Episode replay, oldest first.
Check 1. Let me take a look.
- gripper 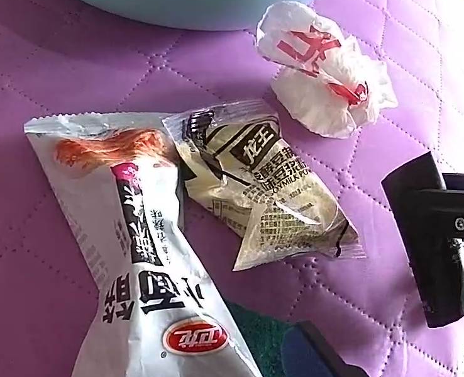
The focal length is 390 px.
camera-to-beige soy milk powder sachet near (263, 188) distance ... 16.0 centimeters
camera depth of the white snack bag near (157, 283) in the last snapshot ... 11.0 centimeters
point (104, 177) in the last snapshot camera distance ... 12.6 centimeters
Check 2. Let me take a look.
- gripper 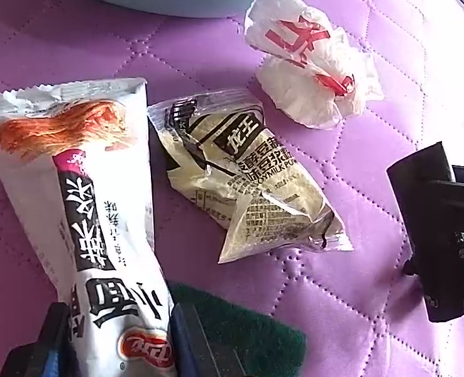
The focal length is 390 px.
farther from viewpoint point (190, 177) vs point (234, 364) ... Point (190, 177)
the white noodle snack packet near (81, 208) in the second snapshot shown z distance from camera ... 9.9 centimeters
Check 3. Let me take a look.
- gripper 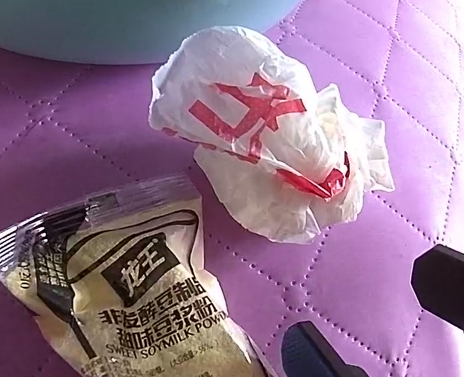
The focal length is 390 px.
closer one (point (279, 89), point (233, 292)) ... Point (279, 89)
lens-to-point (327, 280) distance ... 14.5 centimeters
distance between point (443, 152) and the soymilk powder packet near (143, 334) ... 18.4 centimeters
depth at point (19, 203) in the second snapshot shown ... 10.8 centimeters
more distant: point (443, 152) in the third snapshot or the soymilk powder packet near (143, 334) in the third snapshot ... Point (443, 152) in the third snapshot
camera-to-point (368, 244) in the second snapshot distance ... 19.7 centimeters
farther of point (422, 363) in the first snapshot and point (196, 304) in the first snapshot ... Point (422, 363) in the first snapshot
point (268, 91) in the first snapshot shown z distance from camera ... 21.5 centimeters
